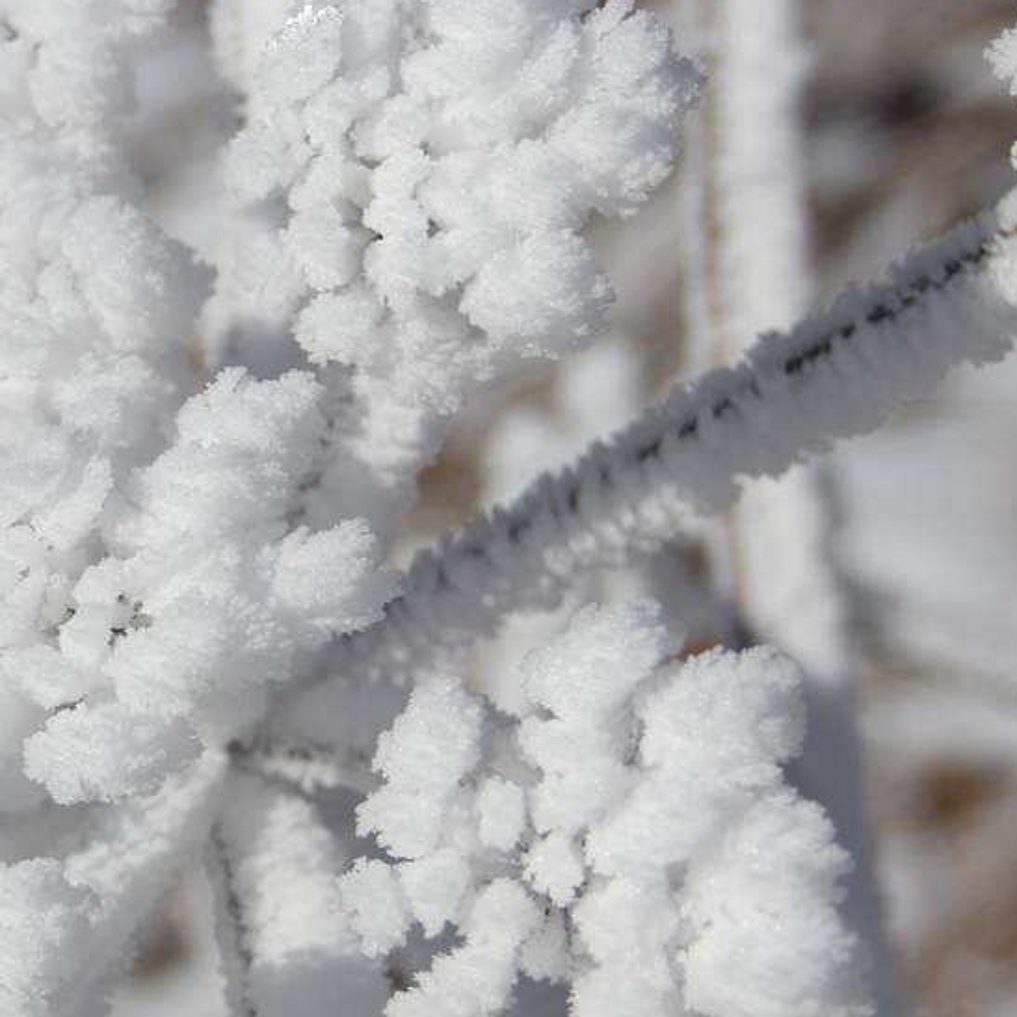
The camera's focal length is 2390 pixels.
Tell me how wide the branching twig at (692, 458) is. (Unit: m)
I'd estimate 0.004 m.
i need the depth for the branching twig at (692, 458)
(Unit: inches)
Roughly 3.4 in from the viewpoint.
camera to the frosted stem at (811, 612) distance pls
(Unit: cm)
12.1 cm, roughly.
